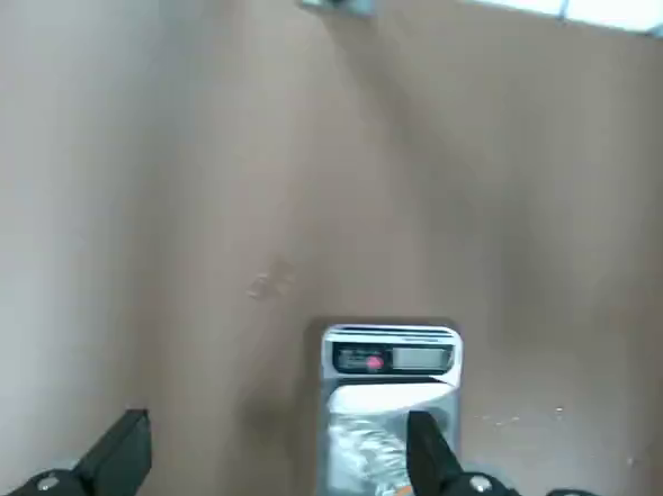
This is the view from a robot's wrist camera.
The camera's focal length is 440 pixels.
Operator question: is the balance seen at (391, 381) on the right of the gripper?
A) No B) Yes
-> B
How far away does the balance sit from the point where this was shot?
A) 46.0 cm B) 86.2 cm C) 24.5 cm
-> A
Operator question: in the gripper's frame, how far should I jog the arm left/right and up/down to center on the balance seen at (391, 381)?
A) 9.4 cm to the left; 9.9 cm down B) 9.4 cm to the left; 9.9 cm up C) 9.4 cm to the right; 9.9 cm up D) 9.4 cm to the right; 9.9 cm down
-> D
